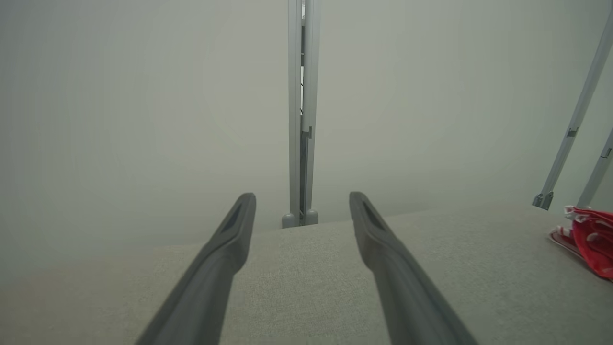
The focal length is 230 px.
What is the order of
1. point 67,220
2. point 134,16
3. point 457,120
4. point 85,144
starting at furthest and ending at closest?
point 457,120 > point 67,220 > point 85,144 > point 134,16

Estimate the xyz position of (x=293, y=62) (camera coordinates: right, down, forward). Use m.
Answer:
(-0.028, -0.293, 0.569)

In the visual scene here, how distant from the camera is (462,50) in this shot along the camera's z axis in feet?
2.12

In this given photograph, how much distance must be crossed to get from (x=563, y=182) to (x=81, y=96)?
1603 mm

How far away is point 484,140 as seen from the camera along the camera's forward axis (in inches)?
30.63

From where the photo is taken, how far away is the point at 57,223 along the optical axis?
58.3cm

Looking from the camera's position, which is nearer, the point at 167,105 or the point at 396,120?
the point at 167,105

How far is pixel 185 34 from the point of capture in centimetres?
49.8

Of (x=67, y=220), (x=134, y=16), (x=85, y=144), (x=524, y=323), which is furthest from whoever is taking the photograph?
(x=67, y=220)

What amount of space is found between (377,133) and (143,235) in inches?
28.78

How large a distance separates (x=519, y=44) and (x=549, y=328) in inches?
32.14

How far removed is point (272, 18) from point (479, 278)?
2.052ft

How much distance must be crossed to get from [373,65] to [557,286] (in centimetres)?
57.4

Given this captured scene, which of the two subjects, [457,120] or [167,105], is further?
[457,120]

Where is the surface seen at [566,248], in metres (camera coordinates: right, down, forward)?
(0.434, 0.109, 0.366)

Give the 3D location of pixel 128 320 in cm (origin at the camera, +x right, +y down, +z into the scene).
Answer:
(-19.4, 15.1, 24.9)

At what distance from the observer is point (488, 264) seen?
12.93 inches

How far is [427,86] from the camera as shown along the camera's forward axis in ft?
2.19

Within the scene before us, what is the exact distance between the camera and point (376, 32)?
586mm

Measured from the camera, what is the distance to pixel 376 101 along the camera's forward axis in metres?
0.66

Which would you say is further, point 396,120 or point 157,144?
point 396,120

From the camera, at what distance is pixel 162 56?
1.651 ft

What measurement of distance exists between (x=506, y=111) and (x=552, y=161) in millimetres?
365
